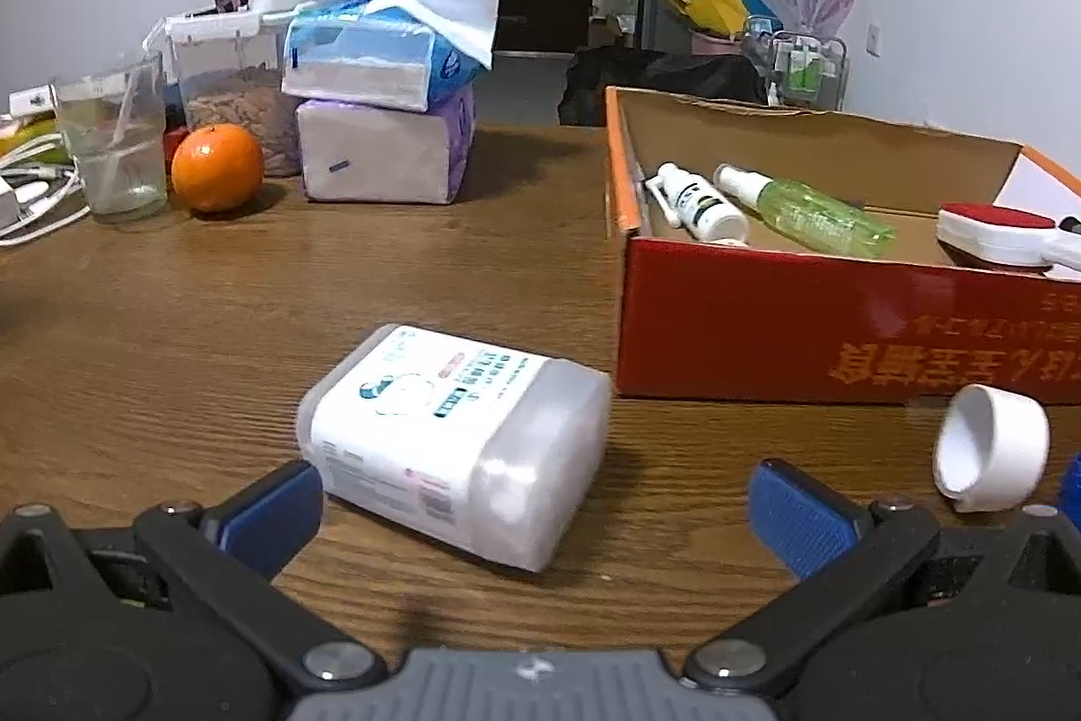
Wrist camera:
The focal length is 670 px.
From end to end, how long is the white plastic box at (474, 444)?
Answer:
90 millimetres
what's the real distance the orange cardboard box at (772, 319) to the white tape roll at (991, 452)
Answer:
95 millimetres
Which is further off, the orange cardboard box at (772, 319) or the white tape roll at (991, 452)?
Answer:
the orange cardboard box
